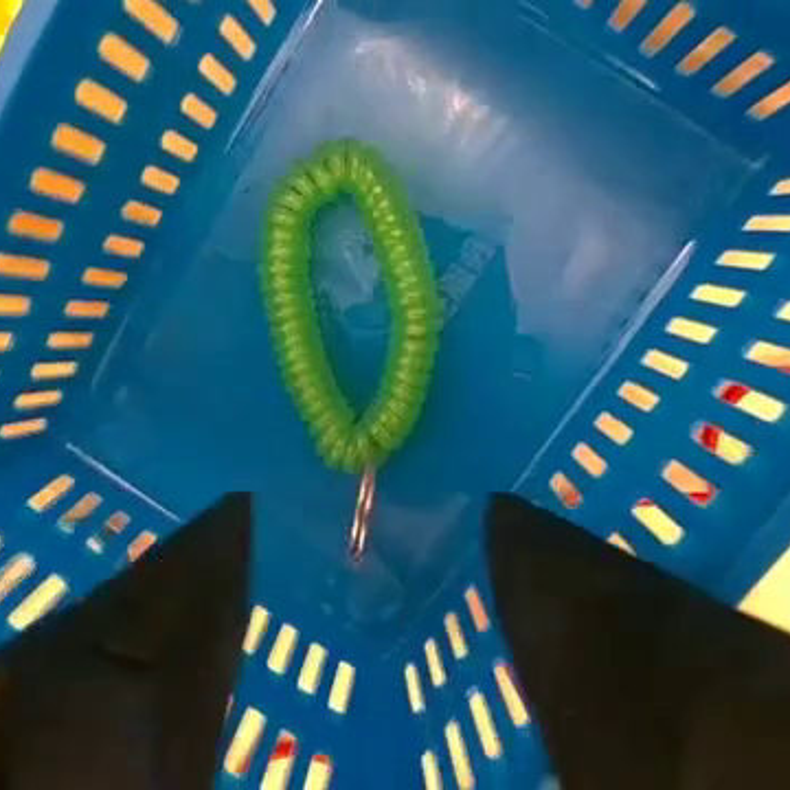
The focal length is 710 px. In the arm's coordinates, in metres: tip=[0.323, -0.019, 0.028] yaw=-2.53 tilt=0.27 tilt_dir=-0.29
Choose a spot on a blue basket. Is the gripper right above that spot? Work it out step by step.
Blue basket: pixel (701, 174)
Where the gripper would land: (385, 466)
Error right in the picture ~ 0.055 m
Error up in the picture ~ 0.056 m
Picture right, in the arm's axes = (cos(yaw), sin(yaw)) = (cos(-2.53), sin(-2.53)) = (-0.819, -0.574)
Picture up, in the arm's axes = (-sin(yaw), cos(yaw)) = (0.574, -0.819)
Move = error right * picture right + error up * picture up = 0.055 * (-0.819, -0.574) + 0.056 * (0.574, -0.819) = (-0.013, -0.077) m
Goal = tip + move = (0.323, -0.019) + (-0.013, -0.077) = (0.310, -0.096) m
Length of the move = sqrt((-0.013)**2 + (-0.077)**2) = 0.078 m
Lined up (within 0.02 m)? 0.078 >= 0.02, so no
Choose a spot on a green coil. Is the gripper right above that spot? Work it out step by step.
Green coil: pixel (343, 172)
Where the gripper would land: (385, 466)
Error right in the picture ~ -0.009 m
Error up in the picture ~ 0.057 m
Picture right, in the arm's axes = (cos(yaw), sin(yaw)) = (cos(-2.53), sin(-2.53)) = (-0.819, -0.574)
Picture up, in the arm's axes = (-sin(yaw), cos(yaw)) = (0.574, -0.819)
Move = error right * picture right + error up * picture up = -0.009 * (-0.819, -0.574) + 0.057 * (0.574, -0.819) = (0.040, -0.042) m
Goal = tip + move = (0.323, -0.019) + (0.040, -0.042) = (0.363, -0.061) m
Length of the move = sqrt(0.040**2 + (-0.042)**2) = 0.058 m
Lined up (within 0.02 m)? 0.058 >= 0.02, so no
